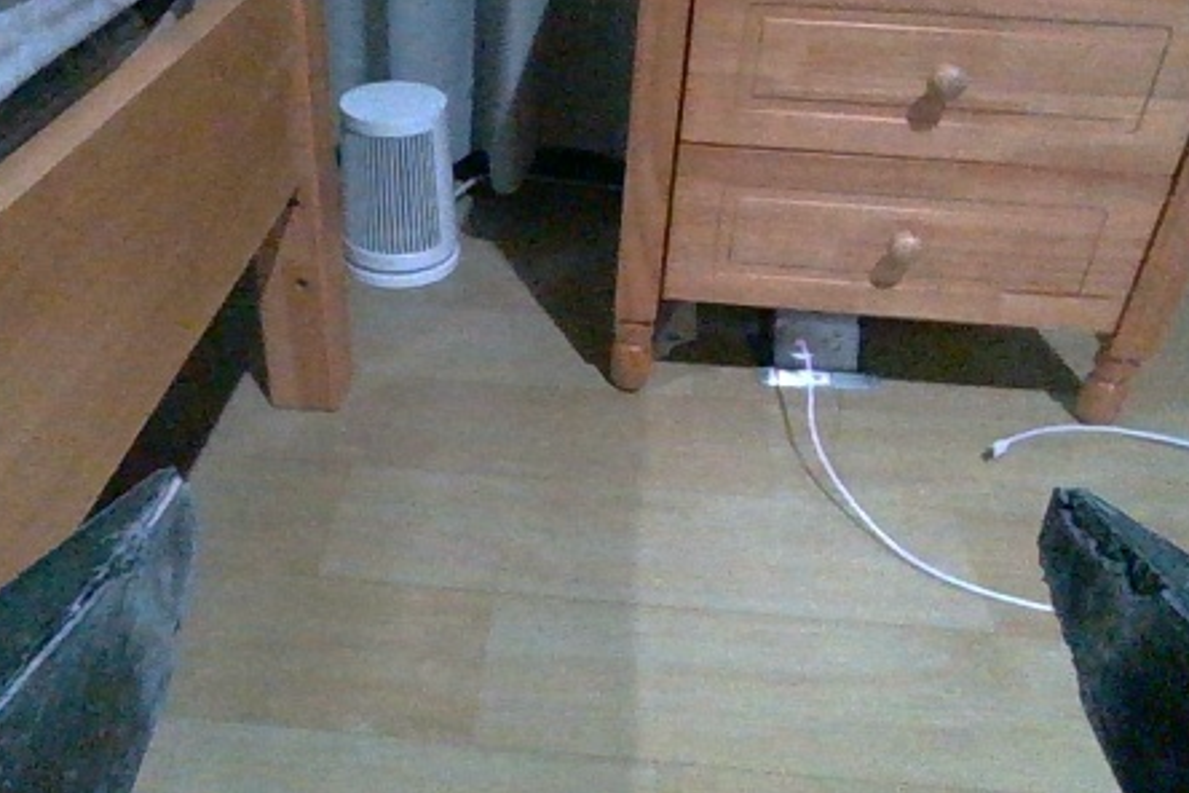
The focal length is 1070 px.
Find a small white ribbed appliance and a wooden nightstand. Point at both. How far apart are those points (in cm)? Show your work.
Small white ribbed appliance: pixel (400, 199), depth: about 101.3 cm
Wooden nightstand: pixel (960, 41), depth: about 76.4 cm
Difference in the image plane: about 43.9 cm
Depth difference = 101.3 - 76.4 = 24.9 cm
Straight-line distance = sqrt(difference in the image plane^2 + depth difference^2) = sqrt(43.9^2 + 24.9^2) = 50.5 cm
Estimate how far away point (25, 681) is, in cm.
7.3
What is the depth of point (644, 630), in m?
0.735
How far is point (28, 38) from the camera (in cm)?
44.0
